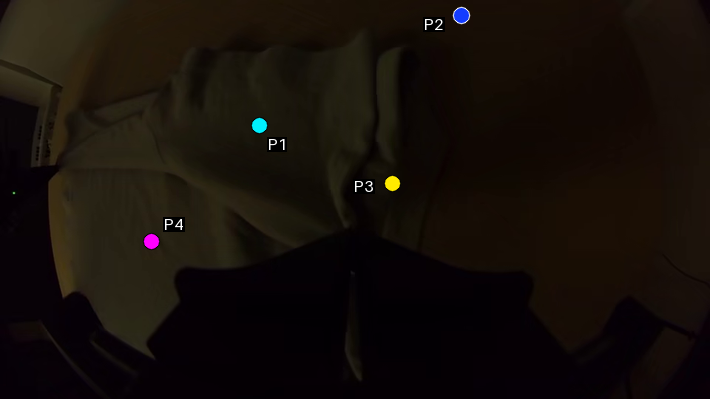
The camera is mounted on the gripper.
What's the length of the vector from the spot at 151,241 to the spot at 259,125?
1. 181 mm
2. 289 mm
1. 181 mm

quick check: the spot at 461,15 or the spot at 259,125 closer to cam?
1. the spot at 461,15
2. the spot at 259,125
2. the spot at 259,125

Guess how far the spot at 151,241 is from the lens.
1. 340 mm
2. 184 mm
2. 184 mm

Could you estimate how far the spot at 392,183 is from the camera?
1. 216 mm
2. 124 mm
2. 124 mm

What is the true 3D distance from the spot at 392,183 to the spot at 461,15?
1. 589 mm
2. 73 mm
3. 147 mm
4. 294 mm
3. 147 mm

